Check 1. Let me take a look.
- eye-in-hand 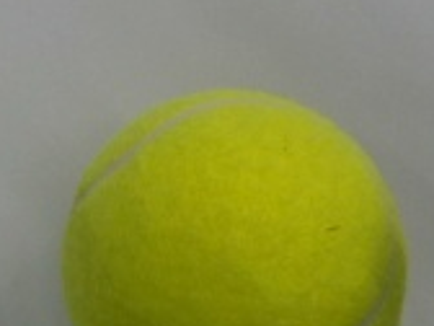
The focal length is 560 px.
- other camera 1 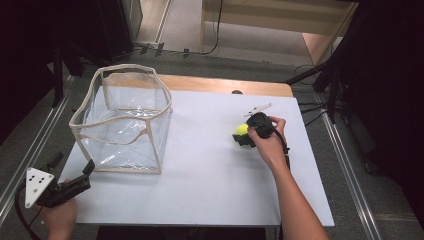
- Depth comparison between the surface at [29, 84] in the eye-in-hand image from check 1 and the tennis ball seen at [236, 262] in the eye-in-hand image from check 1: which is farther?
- the surface at [29, 84] in the eye-in-hand image from check 1
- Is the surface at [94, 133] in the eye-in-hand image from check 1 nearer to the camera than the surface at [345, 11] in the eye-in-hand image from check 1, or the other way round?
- the surface at [94, 133] in the eye-in-hand image from check 1
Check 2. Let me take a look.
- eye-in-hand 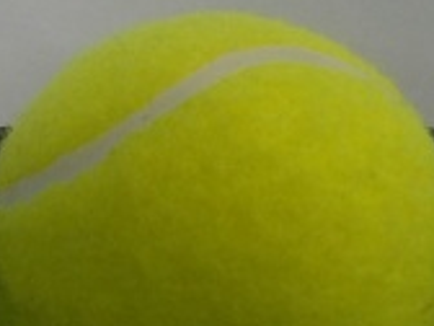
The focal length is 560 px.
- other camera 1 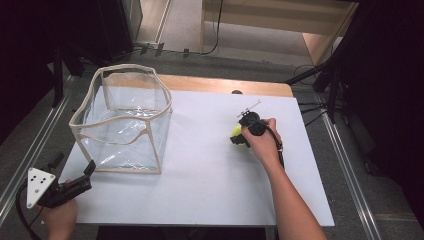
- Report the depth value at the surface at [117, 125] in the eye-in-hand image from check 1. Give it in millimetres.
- 154 mm
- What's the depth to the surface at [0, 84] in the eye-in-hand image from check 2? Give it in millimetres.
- 121 mm
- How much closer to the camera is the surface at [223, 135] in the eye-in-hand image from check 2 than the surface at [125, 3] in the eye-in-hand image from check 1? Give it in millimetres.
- 98 mm
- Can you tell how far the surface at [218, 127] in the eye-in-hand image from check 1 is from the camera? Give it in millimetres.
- 94 mm
